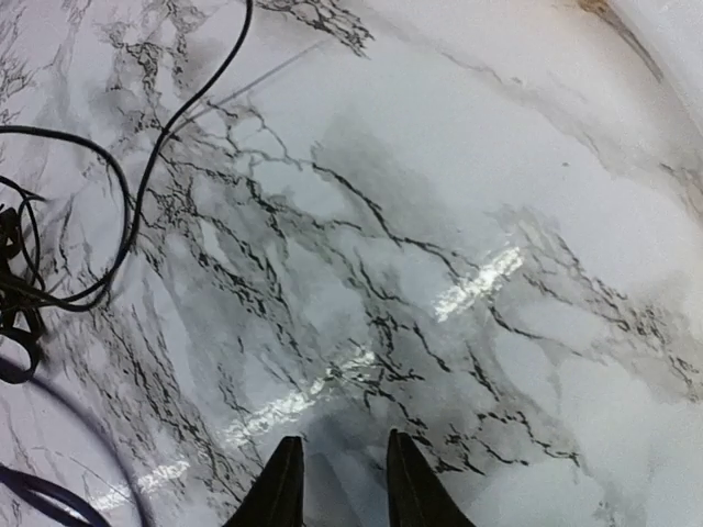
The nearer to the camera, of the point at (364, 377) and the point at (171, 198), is the point at (364, 377).
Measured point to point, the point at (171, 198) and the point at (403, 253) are 8.1 centimeters apart.
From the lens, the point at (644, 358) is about 8.7 centimeters away.
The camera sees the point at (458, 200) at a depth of 10.6 centimeters.
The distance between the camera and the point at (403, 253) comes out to 10.6 centimeters.
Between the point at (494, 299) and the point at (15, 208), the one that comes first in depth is the point at (494, 299).
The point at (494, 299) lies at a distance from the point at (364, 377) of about 4.2 centimeters.
